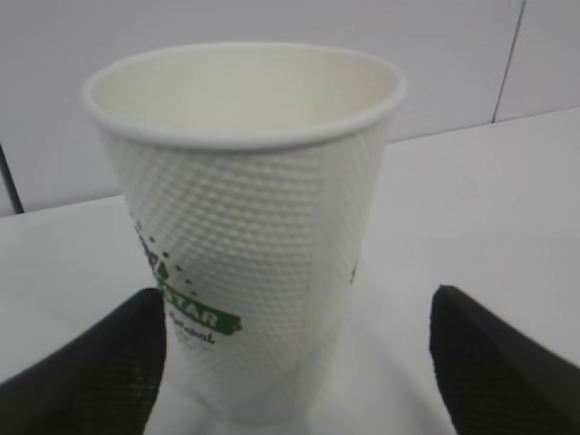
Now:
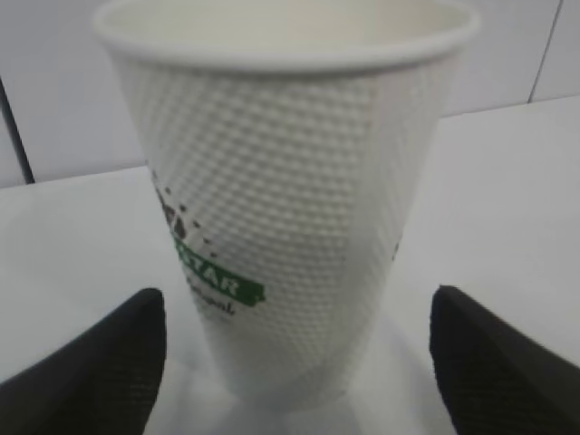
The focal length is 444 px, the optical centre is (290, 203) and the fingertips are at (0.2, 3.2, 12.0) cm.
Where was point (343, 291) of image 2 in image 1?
[309, 315]
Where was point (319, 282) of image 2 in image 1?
[287, 309]
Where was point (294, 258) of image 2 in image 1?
[265, 291]
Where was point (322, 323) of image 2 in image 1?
[292, 344]
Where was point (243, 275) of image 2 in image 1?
[221, 309]
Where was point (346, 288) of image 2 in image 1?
[312, 313]
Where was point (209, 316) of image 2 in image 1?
[192, 346]
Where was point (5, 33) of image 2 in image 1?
out of view
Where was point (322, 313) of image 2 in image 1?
[292, 335]
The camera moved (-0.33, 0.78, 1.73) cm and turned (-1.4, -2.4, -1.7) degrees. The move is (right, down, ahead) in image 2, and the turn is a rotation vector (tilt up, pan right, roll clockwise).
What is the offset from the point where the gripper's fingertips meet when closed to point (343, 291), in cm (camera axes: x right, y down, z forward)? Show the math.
Same point in image 1: (309, 315)
Lens distortion: small
Corrected for the turn = (309, 315) rotated by (1.4, 2.4, 1.7) degrees = (324, 305)
Shift in x = 324 − 343 = -19 px
Pixels from centre = 324 − 290 = 34 px
Depth = (focal length × move right − pixels from centre × move ahead) ÷ shift = (444 × (-0.33) − 34 × 1.73) ÷ (-19) = (-146.52 − 58.82) ÷ (-19) = -205.34 ÷ (-19) = 10.8 cm
Right of the camera = (x − centre x) × depth ÷ focal length = (343 − 290) × 10.8 ÷ 444 = 1.3 cm
Down from the camera = (y − centre y) × depth ÷ focal length = (291 − 203) × 10.8 ÷ 444 = 2.1 cm
From the fingertips = (right, down, depth) − fingertips = (1.3, 2.1, 10.8) − (0.2, 3.2, 12.0) = (1.1, -1.1, -1.2) cm
Between the fingers? maybe
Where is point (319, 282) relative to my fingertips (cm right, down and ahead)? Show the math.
Same point in image 1: (287, 309)
Lens distortion: small
Corrected for the turn = (287, 309) rotated by (1.4, 2.4, 1.7) degrees = (303, 298)
Shift in x = 303 − 319 = -16 px
Pixels from centre = 303 − 290 = 13 px
Depth = (focal length × move right − pixels from centre × move ahead) ÷ shift = (444 × (-0.33) − 13 × 1.73) ÷ (-16) = (-146.52 − 22.49) ÷ (-16) = -169.01 ÷ (-16) = 10.6 cm
Right of the camera = (x − centre x) × depth ÷ focal length = (319 − 290) × 10.6 ÷ 444 = 0.7 cm
Down from the camera = (y − centre y) × depth ÷ focal length = (282 − 203) × 10.6 ÷ 444 = 1.9 cm
From the fingertips = (right, down, depth) − fingertips = (0.7, 1.9, 10.6) − (0.2, 3.2, 12.0) = (0.5, -1.3, -1.4) cm
Between the fingers? maybe
